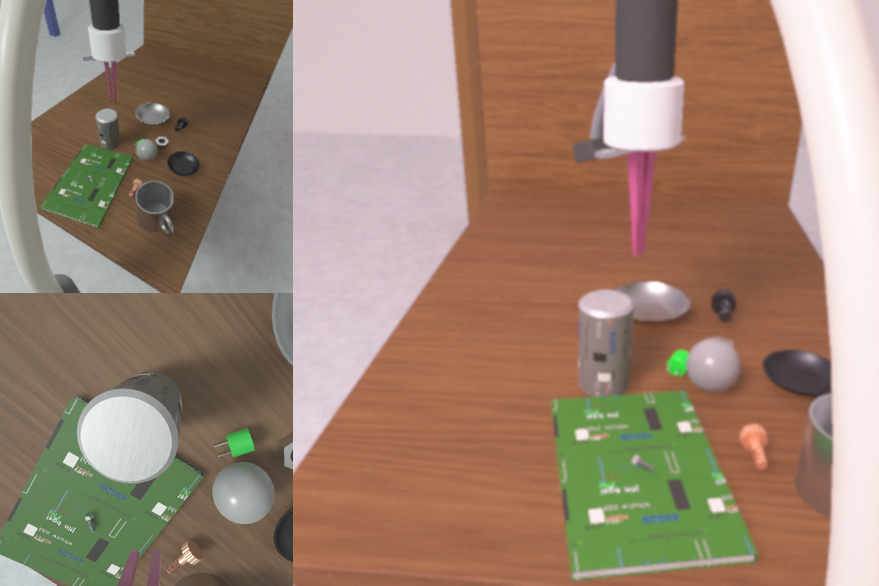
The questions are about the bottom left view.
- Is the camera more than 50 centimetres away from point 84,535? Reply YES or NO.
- NO
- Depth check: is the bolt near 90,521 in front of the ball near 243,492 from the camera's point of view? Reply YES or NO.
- NO
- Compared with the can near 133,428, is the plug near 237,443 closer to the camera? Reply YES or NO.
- NO
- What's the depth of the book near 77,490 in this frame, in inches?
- ~12.6 inches
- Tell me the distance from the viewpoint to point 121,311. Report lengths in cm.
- ~25.4 centimetres
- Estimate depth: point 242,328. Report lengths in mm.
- ~238 millimetres
